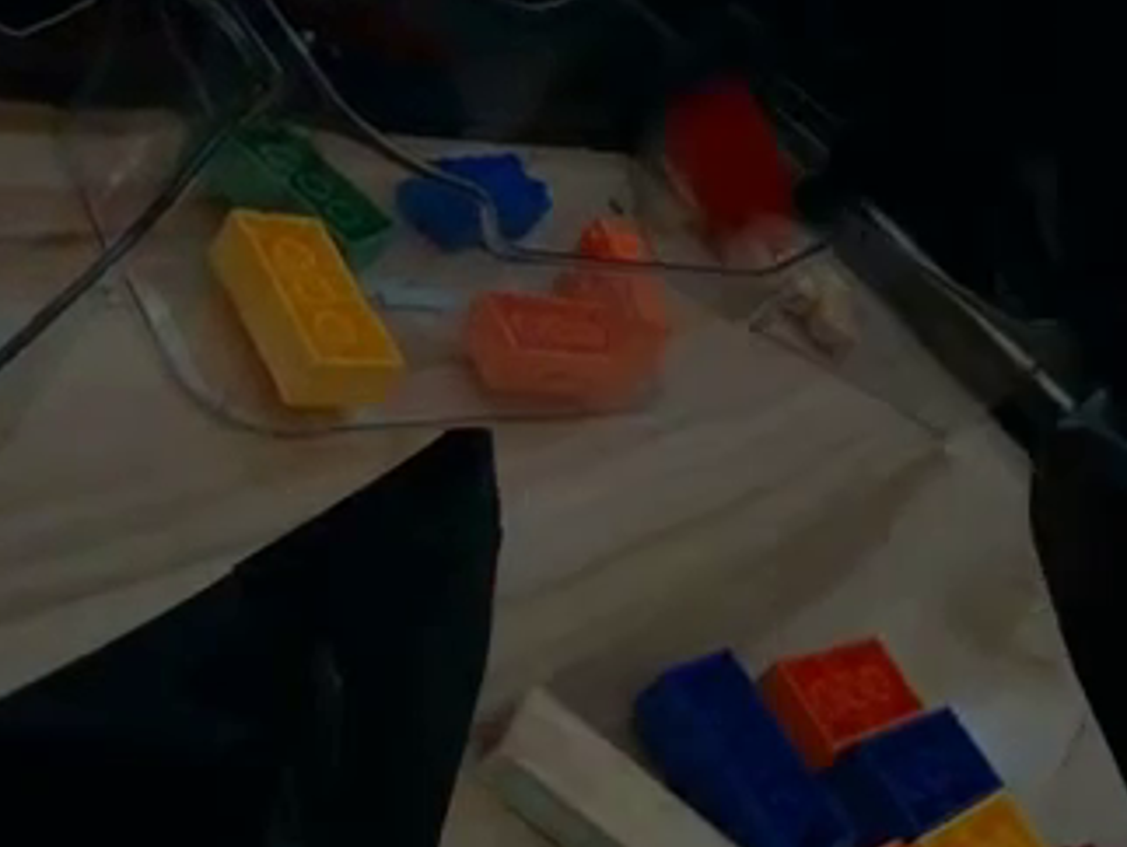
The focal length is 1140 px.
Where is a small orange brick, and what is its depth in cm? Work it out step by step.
Pixel: (841, 694)
Endpoints: (816, 656), (863, 734)
Span in pixels = √((863 − 816)² + (734 − 656)²) = 91 px
True span ≈ 2.8 cm
Depth = focal length × true span / span in pixels = 1140 × 2.8 / 91 = 35.1 cm
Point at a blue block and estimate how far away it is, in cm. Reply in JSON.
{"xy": [911, 778], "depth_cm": 36.0}
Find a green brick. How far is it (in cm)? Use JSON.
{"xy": [271, 173], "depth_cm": 40.6}
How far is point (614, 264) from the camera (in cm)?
47.6
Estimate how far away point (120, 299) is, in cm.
34.3
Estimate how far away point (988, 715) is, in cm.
47.9
